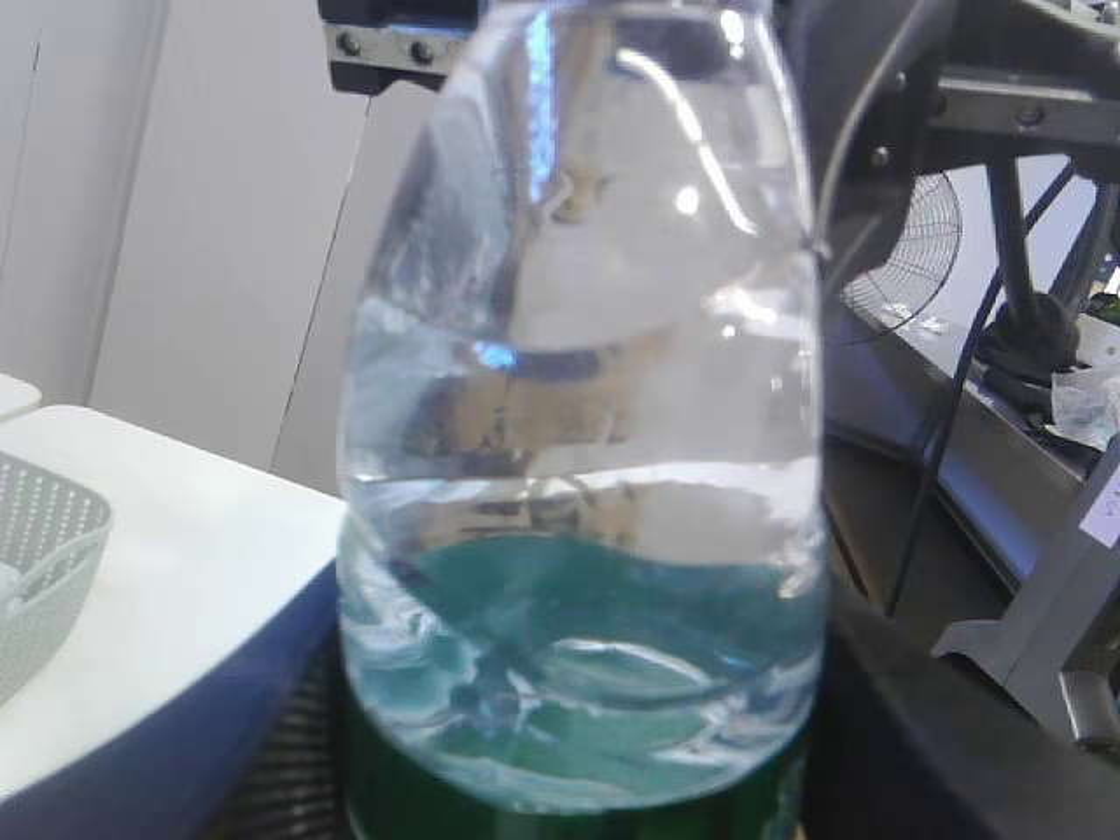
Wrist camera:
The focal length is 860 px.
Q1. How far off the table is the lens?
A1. It's 389 mm up.

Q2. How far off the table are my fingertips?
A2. I'd estimate 324 mm.

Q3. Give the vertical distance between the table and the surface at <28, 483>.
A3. It's 82 mm up.

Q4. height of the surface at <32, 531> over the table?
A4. Its height is 57 mm.

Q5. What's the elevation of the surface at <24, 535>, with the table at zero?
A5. Its height is 52 mm.

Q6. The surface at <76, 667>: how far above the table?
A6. It's 0 mm up.

